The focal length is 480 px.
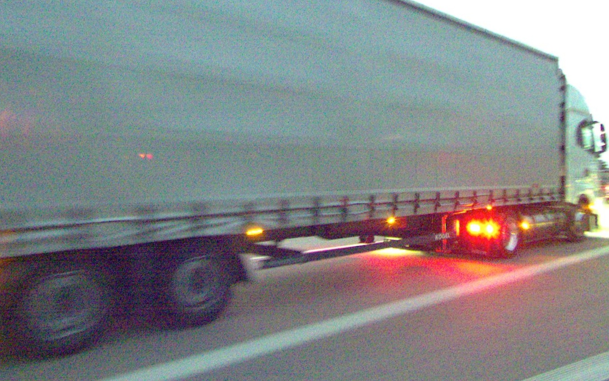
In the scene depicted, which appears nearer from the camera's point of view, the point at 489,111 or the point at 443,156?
the point at 443,156

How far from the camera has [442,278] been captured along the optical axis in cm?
732

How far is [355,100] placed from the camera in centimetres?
625

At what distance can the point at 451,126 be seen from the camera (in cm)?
792

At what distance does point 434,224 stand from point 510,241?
271 centimetres

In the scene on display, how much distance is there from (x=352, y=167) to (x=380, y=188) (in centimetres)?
77

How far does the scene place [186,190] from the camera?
182 inches

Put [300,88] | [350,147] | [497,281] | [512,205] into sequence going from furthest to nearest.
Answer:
[512,205], [497,281], [350,147], [300,88]

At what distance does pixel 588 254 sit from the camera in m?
9.82

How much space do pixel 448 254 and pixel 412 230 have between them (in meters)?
0.67

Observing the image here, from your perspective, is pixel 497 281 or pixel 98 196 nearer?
pixel 98 196

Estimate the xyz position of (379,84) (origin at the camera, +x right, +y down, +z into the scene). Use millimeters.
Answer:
(1016, -1395, 6713)

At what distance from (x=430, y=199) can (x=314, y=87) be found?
113 inches

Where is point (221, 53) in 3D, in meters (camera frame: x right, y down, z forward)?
(-0.85, -1.34, 4.84)

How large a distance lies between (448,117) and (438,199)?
128 cm

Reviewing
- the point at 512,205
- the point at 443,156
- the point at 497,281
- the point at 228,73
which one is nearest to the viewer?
the point at 228,73

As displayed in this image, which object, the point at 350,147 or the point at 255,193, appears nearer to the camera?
the point at 255,193

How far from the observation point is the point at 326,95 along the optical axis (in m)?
5.98

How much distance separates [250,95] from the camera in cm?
511

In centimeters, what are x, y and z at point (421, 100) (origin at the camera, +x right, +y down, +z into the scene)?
(176, -131, 746)

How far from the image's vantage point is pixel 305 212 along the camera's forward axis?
5.56 m

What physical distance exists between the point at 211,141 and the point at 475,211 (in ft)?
20.5

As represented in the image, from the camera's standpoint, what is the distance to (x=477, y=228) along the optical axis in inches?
346
